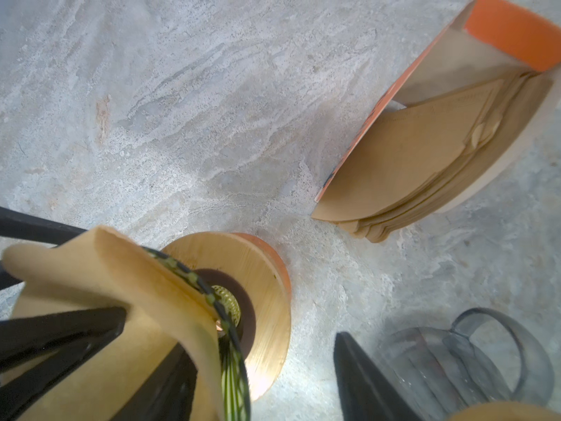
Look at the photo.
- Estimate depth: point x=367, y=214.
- The distance between the lens and point x=367, y=214 is 18.7 centimetres.
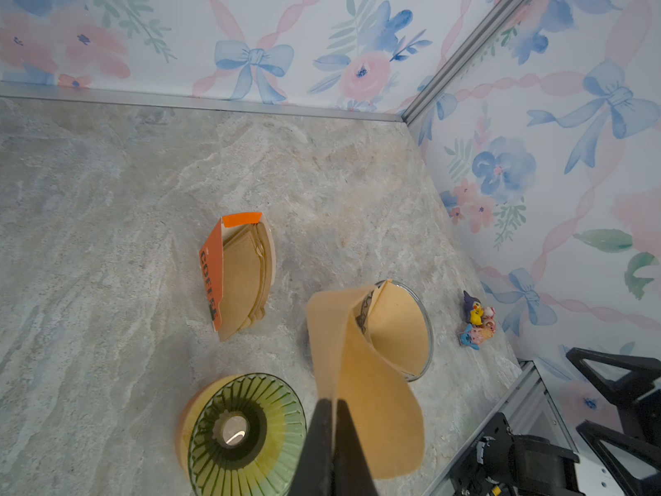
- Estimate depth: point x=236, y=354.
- The distance between the lens and point x=236, y=354 is 39.1 centimetres.
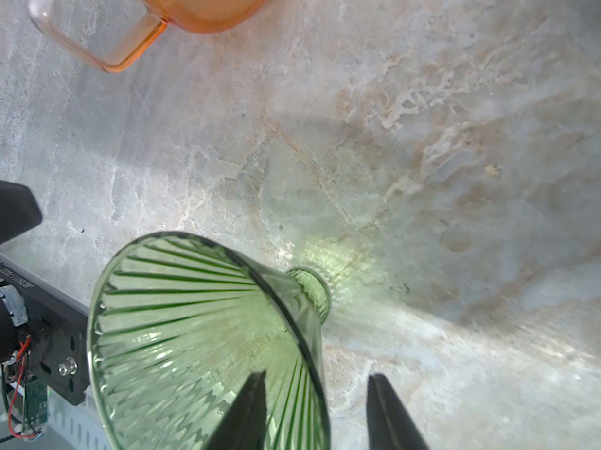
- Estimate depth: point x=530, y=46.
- The distance between the lens and point x=530, y=46 is 11.1 centimetres.
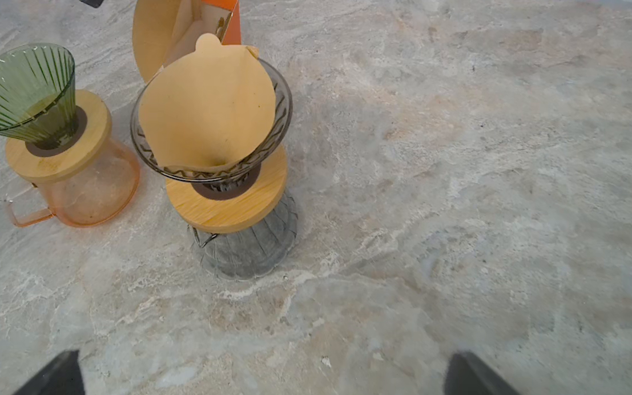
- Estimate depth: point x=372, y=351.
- The distance between the lens and point x=372, y=351 is 34.9 centimetres.
